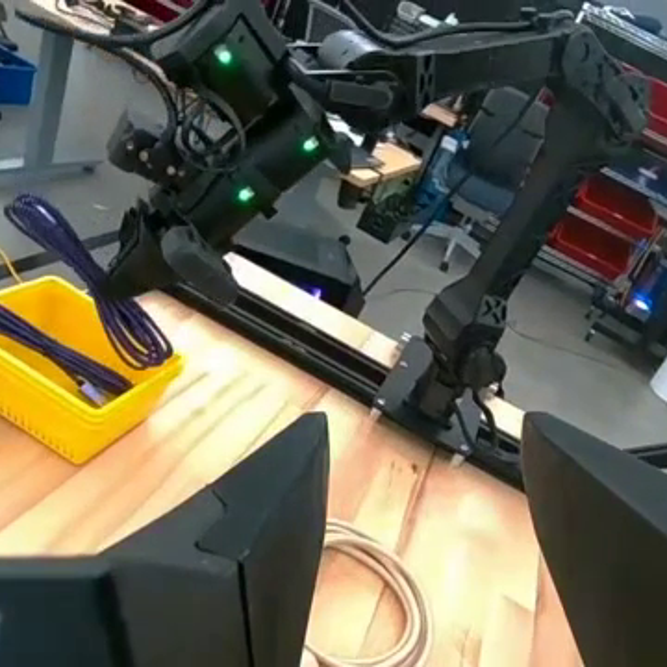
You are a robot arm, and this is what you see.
<question>Relative to where the hand is now, is the yellow bin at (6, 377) left or right?</question>
<answer>left</answer>
<question>What's the forward offset of the yellow bin from the fingertips along the tool axis? No need to be exact.</question>
<answer>roughly 31 cm</answer>
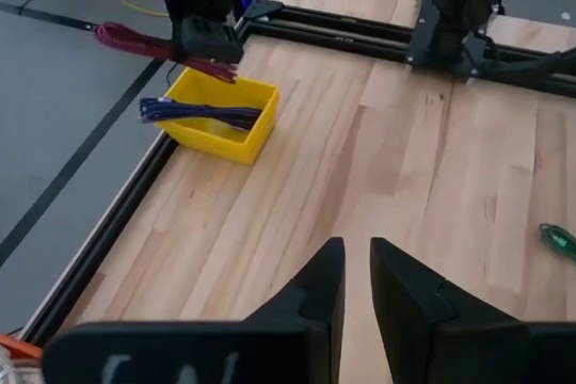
<question>Relative to where the hand is now, is the yellow bin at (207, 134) left or right?</question>
<answer>left</answer>
<question>What's the forward offset of the yellow bin from the fingertips along the tool axis? No need to be exact.</question>
<answer>roughly 36 cm</answer>
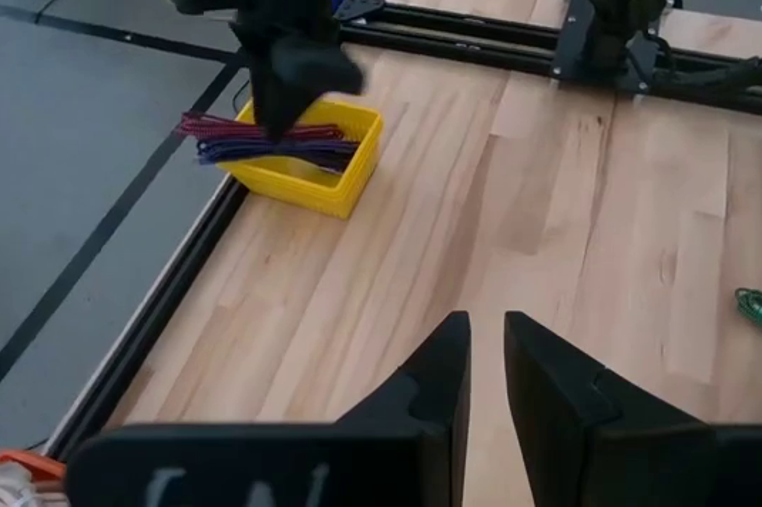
<question>Relative to where the hand is now, is the yellow bin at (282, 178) left or right?</question>
<answer>left</answer>
<question>What's the forward offset of the yellow bin from the fingertips along the tool axis? No need to be exact.</question>
<answer>roughly 36 cm</answer>
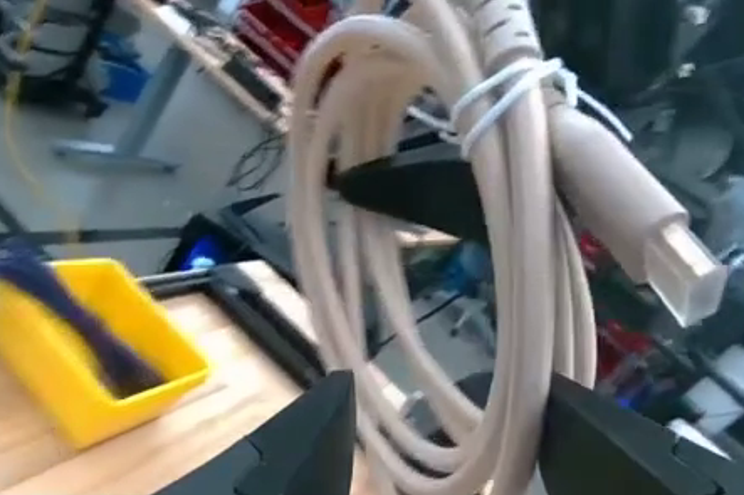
<question>Relative to where the hand is now, is the yellow bin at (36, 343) left or right?</question>
<answer>left</answer>
<question>What's the forward offset of the yellow bin from the fingertips along the tool axis? No need to be exact.</question>
<answer>roughly 27 cm</answer>
